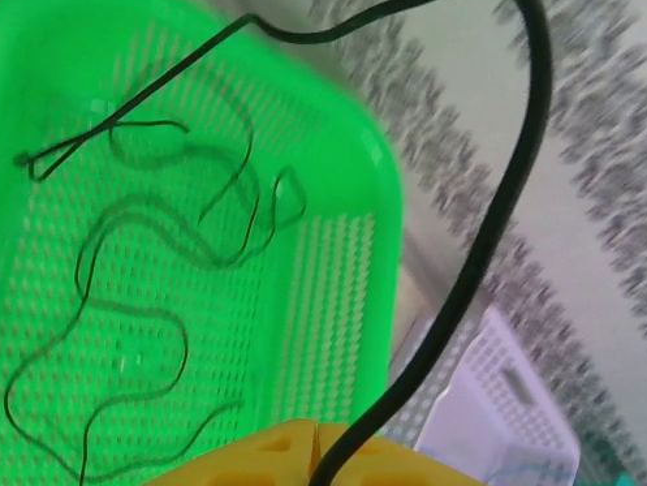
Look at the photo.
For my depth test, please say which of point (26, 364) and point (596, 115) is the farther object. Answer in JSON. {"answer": "point (596, 115)"}
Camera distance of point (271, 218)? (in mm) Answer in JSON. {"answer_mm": 406}
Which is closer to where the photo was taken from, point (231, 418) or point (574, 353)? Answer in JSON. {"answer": "point (231, 418)"}
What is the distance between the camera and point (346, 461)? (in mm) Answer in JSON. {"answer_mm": 73}
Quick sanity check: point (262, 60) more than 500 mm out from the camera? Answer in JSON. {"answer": false}
